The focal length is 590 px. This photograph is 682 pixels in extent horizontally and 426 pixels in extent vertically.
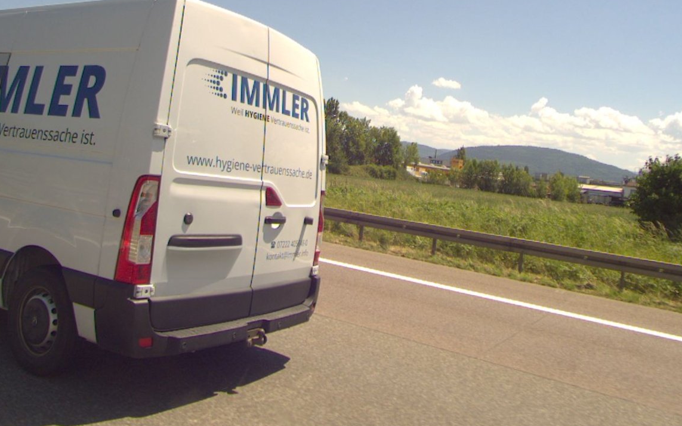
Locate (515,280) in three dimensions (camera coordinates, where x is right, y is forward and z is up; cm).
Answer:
(350, 1199, -131)

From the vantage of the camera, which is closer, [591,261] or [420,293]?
[420,293]

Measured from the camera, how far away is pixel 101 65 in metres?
3.64

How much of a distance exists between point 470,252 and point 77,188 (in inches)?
494

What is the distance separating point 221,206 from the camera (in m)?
3.00

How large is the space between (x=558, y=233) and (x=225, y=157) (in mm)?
14198

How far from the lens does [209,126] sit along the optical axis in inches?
121

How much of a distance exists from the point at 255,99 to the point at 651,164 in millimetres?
16580

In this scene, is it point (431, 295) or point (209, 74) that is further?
point (431, 295)

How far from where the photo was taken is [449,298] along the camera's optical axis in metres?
8.95

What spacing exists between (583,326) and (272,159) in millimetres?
6618

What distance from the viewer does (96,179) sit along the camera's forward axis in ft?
11.4

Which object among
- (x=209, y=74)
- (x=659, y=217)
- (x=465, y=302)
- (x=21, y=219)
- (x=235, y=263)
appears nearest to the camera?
(x=235, y=263)

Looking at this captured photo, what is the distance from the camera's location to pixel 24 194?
151 inches

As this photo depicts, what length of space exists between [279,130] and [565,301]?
8612mm

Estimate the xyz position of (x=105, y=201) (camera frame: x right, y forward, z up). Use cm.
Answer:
(-139, 344, 6)

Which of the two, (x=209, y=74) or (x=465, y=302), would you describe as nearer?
(x=209, y=74)

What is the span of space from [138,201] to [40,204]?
0.90 m

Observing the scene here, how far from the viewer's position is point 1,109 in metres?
4.09

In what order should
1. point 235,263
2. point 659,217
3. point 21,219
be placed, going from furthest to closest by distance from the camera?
point 659,217 > point 21,219 > point 235,263

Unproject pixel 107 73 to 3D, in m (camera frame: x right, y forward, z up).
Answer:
(-1.45, 3.59, 0.84)

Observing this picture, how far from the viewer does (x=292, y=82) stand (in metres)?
2.98

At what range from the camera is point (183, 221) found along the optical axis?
10.2 feet
